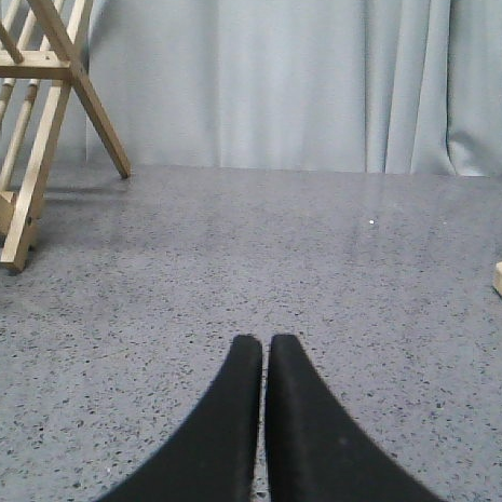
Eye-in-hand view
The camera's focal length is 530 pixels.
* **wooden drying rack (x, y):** (1, 114)
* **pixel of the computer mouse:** Not visible
